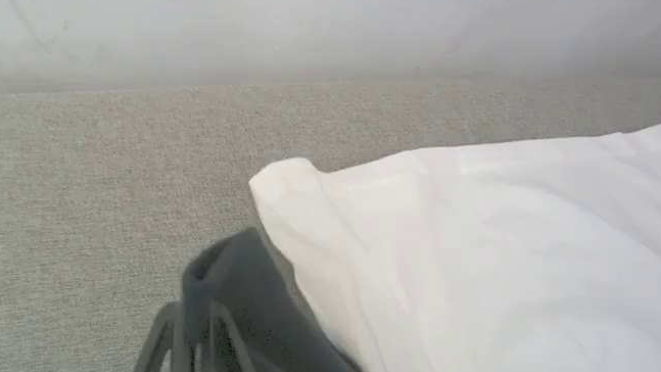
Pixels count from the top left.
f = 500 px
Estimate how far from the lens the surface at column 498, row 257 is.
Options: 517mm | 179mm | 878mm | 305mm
305mm
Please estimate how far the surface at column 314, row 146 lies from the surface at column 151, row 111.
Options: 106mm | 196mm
106mm
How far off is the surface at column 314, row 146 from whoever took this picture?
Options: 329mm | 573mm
329mm
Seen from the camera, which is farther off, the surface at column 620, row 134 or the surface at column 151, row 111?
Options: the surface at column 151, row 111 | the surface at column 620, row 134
the surface at column 620, row 134
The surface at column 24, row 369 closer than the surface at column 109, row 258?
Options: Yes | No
Yes
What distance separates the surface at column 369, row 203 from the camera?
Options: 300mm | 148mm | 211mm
300mm
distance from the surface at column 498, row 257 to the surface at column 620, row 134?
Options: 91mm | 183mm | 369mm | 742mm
183mm
